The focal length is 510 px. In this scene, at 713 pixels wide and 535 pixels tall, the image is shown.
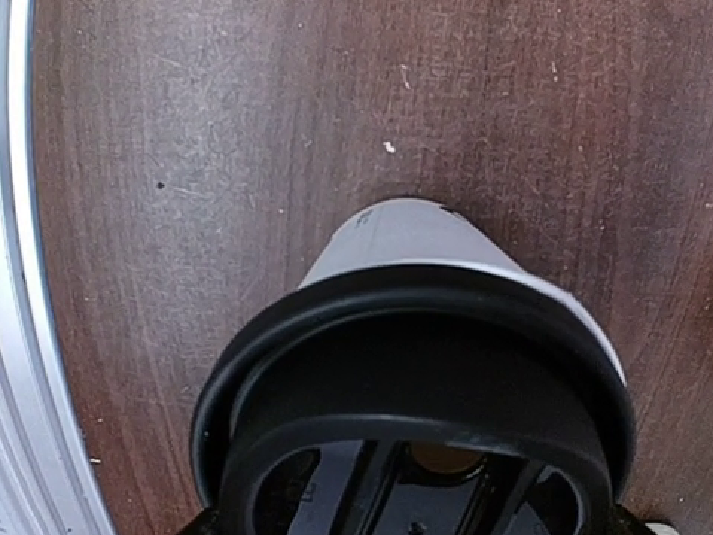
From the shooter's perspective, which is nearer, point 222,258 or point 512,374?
point 512,374

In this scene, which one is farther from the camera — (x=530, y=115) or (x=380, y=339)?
(x=530, y=115)

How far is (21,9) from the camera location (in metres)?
0.165

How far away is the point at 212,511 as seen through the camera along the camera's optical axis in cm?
8.9

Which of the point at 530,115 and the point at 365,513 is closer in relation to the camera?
the point at 365,513

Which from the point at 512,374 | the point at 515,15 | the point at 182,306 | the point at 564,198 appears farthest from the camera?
the point at 182,306

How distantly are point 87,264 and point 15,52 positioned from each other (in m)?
0.099

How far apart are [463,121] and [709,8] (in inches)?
4.76

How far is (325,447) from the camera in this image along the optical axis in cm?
7.4

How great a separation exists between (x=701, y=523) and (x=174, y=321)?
35.2 centimetres

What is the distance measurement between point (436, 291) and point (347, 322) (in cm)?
1.5

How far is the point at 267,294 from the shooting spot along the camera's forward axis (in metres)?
0.205

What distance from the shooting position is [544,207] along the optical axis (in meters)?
0.189

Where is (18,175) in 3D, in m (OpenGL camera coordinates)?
(-0.152, 0.041, -0.190)

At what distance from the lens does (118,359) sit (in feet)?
0.723

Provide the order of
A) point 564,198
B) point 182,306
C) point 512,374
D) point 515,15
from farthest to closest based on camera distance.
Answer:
point 182,306
point 564,198
point 515,15
point 512,374

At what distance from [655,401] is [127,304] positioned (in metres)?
0.260

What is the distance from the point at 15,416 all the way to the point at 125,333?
0.108m

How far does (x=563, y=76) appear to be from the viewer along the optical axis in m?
0.170

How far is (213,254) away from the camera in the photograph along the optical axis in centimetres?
20.0

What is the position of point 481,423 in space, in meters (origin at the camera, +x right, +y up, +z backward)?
(0.016, -0.021, -0.063)

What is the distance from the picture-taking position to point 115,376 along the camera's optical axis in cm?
22.4

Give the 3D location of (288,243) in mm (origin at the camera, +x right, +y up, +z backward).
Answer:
(-27, 9, -198)
